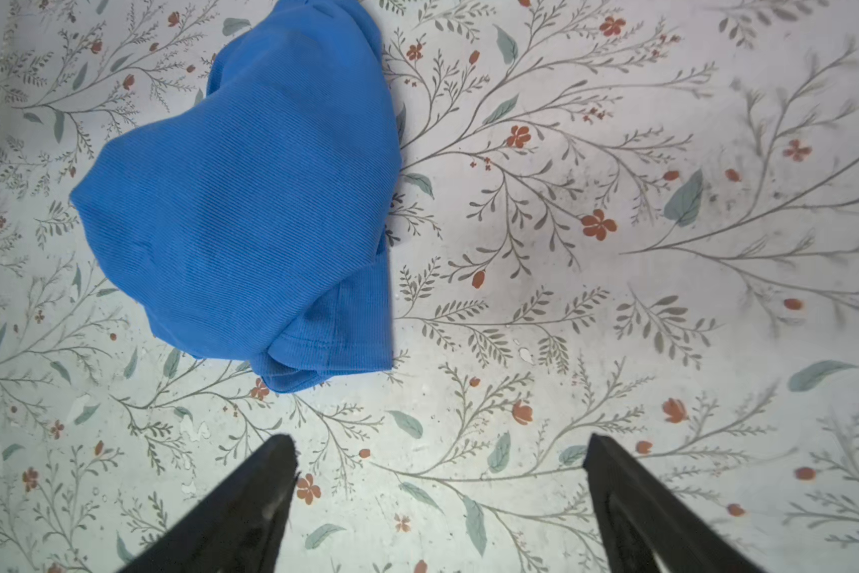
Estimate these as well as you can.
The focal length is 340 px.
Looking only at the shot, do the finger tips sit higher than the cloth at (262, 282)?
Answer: No.
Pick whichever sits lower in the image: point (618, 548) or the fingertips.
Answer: Point (618, 548).
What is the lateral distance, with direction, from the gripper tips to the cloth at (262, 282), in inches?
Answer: Left by 3.9 inches.
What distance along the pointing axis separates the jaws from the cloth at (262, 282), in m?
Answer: 0.105 meters.
